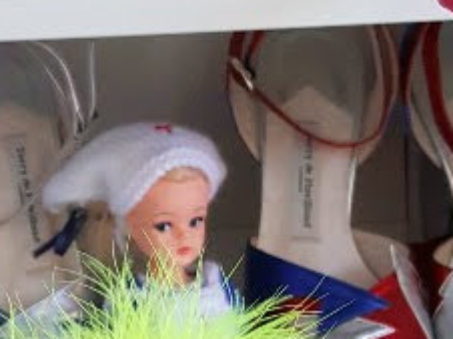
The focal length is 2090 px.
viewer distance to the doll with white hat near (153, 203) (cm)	86.3
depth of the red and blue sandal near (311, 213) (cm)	94.4
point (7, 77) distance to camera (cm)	96.4
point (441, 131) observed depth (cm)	94.6
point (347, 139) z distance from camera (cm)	94.9
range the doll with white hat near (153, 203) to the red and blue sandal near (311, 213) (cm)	11.2
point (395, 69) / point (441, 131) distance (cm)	3.6
